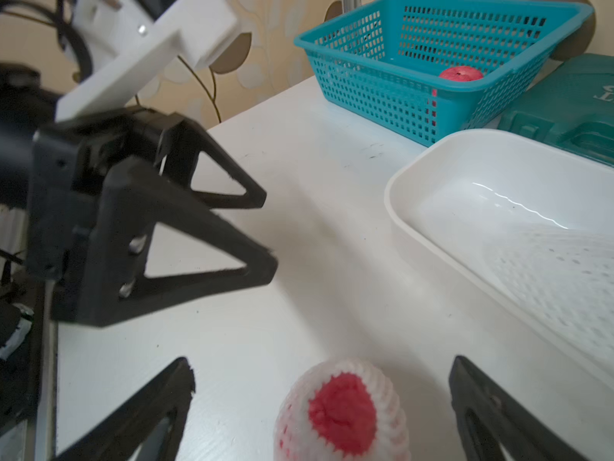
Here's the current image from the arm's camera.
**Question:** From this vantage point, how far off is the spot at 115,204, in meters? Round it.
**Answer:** 0.10 meters

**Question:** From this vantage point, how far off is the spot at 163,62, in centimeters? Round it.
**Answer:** 13 centimeters

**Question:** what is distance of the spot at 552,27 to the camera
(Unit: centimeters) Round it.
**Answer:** 33 centimeters

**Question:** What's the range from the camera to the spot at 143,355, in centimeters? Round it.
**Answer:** 26 centimeters

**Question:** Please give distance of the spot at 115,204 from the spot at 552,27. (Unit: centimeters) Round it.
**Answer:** 53 centimeters

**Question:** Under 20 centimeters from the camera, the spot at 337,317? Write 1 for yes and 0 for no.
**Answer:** 0

